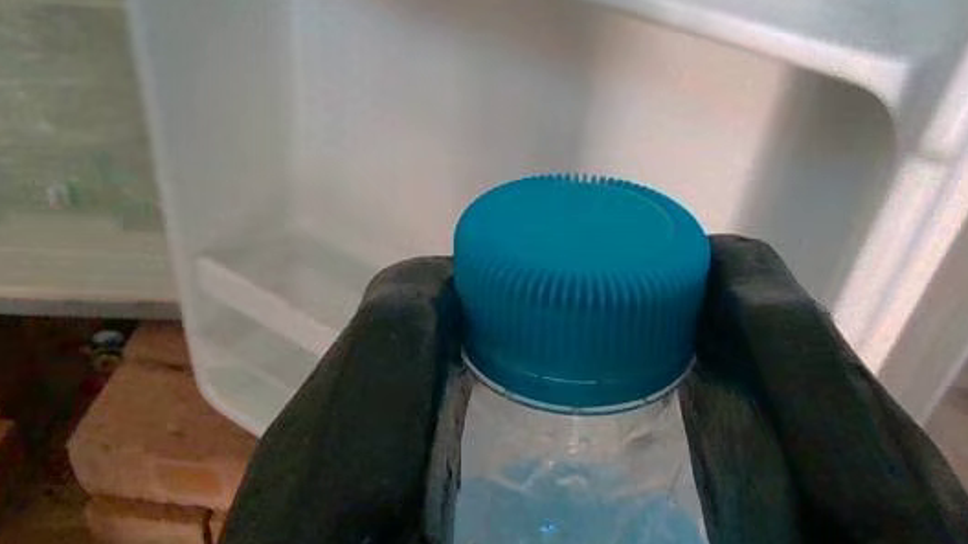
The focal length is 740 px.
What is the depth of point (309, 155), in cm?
43.8
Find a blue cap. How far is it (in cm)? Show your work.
Position in the image: (579, 271)
Endpoints: (458, 293), (702, 293)
Apparent span = 702 - 458 = 244 px
Actual span ≈ 2.7 cm
Depth = focal length · actual span / apparent span = 740 · 2.7 / 244 = 8.2 cm
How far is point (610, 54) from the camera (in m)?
0.30
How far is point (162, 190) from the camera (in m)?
0.40
